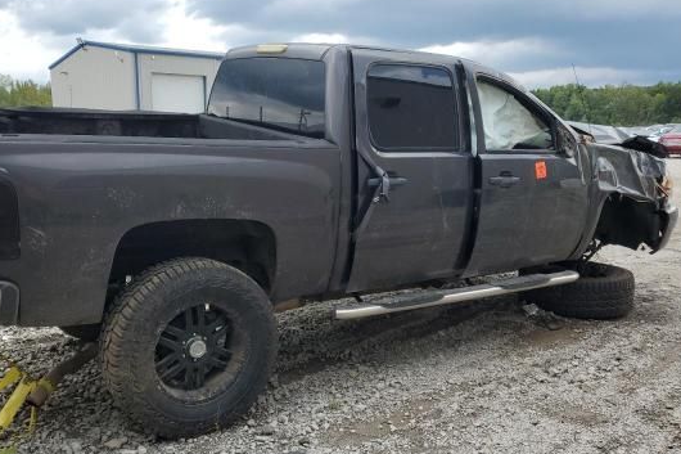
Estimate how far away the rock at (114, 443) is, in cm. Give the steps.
Edge pixels: (104, 447), (128, 439)
True span ≈ 12.5 cm
Span in pixels = √((128 − 104)² + (447 − 439)²) = 25 px
Focal length ≈ 680 px
Distance = focal length × true span ÷ span in pixels = 680 × 12.5 ÷ 25 = 340.0 cm
